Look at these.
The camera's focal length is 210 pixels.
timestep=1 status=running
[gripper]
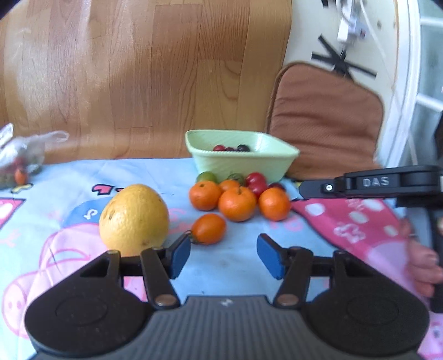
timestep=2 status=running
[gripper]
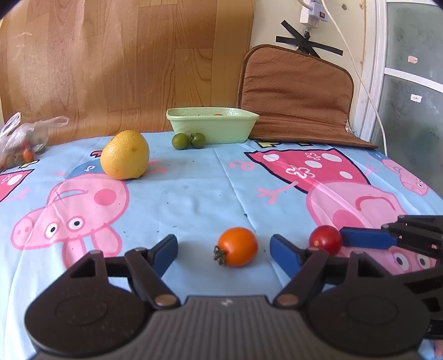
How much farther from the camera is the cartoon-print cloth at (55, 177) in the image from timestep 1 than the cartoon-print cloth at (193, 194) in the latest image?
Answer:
5.0 centimetres
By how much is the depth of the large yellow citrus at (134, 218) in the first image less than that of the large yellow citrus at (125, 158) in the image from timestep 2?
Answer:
6.3 centimetres
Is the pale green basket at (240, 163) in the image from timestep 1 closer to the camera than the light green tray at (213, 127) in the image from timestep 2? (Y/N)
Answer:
Y
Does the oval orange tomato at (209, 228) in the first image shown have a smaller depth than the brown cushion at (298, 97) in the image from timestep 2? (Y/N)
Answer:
Y
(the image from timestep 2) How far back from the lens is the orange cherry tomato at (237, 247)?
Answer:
~13.9 centimetres
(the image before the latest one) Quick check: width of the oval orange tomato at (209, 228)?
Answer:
~3.4 centimetres
